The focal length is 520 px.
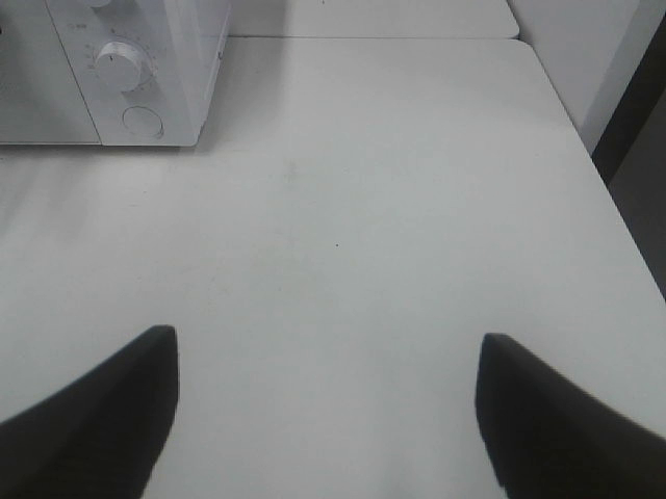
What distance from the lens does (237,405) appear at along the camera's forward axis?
348 millimetres

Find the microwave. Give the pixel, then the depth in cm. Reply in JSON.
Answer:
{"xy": [155, 62], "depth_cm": 44.0}

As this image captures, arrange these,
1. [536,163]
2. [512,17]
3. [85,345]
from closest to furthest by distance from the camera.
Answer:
1. [85,345]
2. [536,163]
3. [512,17]

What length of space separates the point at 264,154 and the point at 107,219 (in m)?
0.16

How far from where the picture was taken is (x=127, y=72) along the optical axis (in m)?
0.43

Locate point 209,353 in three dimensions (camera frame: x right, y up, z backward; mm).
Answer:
(-89, -89, -374)

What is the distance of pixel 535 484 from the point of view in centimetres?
9.5

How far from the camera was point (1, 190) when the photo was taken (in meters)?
0.48

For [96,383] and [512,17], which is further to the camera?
[512,17]

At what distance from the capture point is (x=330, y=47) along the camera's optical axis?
658mm

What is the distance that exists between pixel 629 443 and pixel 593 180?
47.8 cm

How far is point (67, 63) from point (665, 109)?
1.08 meters

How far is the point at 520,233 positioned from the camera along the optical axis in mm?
454

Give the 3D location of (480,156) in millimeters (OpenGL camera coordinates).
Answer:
(147, 74, -523)

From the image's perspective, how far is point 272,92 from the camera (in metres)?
0.59

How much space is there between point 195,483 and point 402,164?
0.33 metres

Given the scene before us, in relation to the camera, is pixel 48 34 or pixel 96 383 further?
pixel 48 34

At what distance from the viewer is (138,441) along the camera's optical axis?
0.314ft
